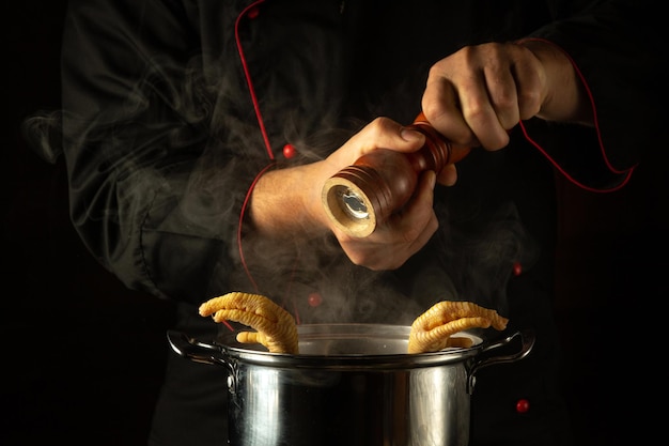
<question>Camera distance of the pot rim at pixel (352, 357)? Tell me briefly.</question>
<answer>Depth: 0.950 m.</answer>
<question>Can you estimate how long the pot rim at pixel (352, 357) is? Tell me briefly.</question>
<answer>0.233 m or so.</answer>
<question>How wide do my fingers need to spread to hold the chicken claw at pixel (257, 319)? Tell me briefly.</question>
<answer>Looks like 0.045 m.</answer>
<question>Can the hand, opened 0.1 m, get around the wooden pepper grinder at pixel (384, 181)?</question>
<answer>yes</answer>
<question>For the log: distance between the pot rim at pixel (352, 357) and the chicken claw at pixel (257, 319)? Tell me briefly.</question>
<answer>roughly 0.106 m</answer>
